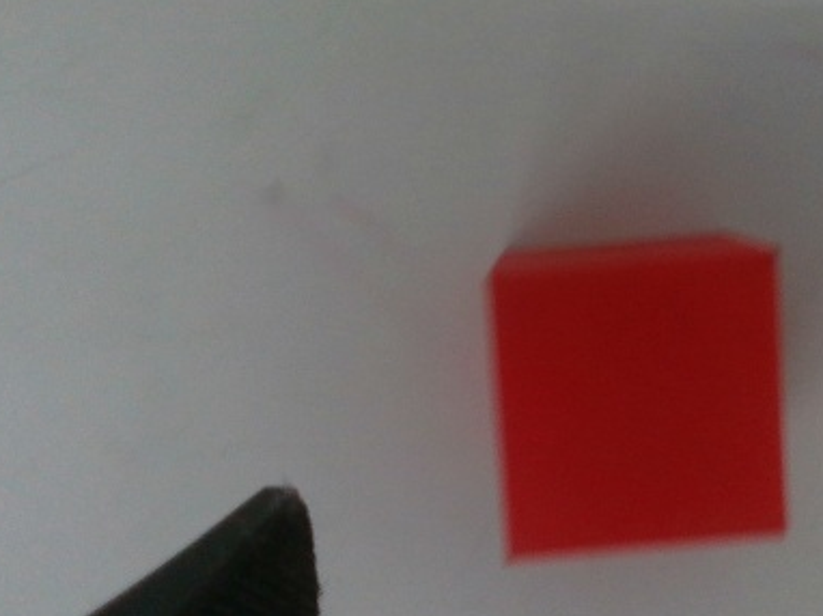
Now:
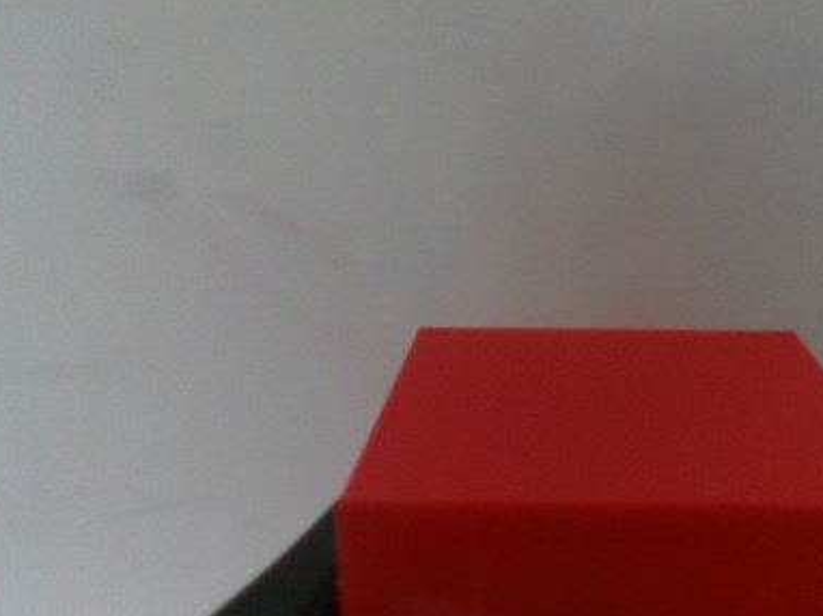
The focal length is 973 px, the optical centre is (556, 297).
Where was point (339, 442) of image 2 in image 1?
[338, 420]
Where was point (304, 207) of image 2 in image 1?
[317, 222]
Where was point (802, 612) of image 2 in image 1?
moved
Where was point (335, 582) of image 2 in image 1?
on the gripper
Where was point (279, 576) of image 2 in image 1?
on the gripper
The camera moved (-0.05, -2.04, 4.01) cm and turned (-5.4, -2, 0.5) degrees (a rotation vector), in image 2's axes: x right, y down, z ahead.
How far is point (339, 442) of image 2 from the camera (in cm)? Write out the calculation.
Match in image 1: (338, 420)
Lens distortion: small
Without the rotation = (338, 420) rotated by (5.4, 2, -0.5) degrees = (376, 329)
Parallax in y = 329 - 442 = -113 px
Pixels from centre = 329 - 297 = 32 px
Depth = (focal length * move down - pixels from centre * move ahead) / parallax = (973 * (-2.04) - 32 * 4.01) / (-113) = (-1984.92 - 128.32) / (-113) = -2113.24 / (-113) = 18.7 cm
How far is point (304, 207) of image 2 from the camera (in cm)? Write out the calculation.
Match in image 1: (317, 222)
Lens distortion: small
Without the rotation = (317, 222) rotated by (5.4, 2, -0.5) degrees = (349, 132)
Parallax in y = 132 - 207 = -75 px
Pixels from centre = 132 - 297 = -165 px
Depth = (focal length * move down - pixels from centre * move ahead) / parallax = (973 * (-2.04) - (-165) * 4.01) / (-75) = (-1984.92 - (-661.65)) / (-75) = -1323.27 / (-75) = 17.6 cm
